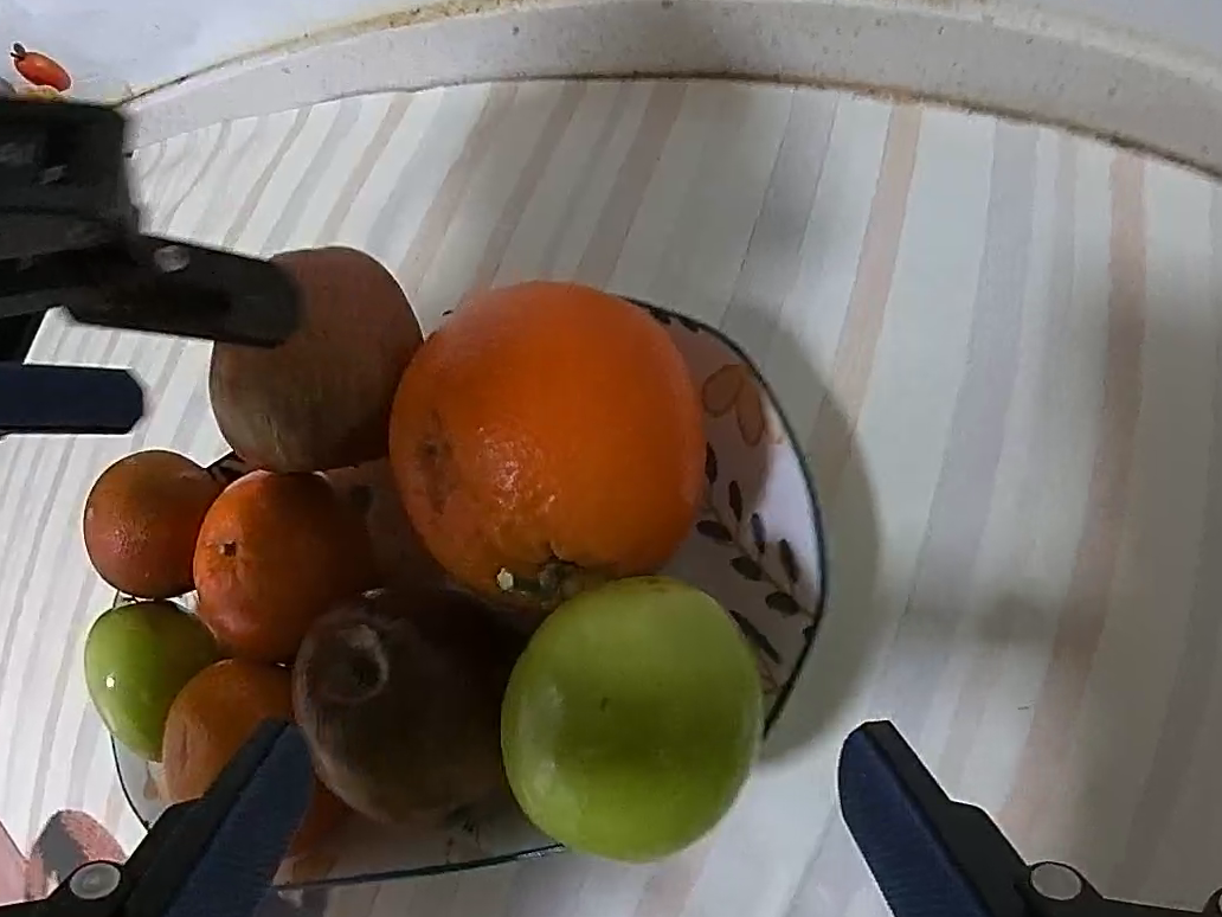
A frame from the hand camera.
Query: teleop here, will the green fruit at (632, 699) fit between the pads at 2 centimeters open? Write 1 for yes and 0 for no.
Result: 0
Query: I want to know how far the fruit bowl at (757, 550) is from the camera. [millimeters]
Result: Close to 187 millimeters.
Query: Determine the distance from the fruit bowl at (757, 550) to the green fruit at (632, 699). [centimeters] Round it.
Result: 7 centimeters or so.
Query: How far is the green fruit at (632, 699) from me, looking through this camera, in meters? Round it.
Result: The camera is 0.13 meters from the green fruit at (632, 699).
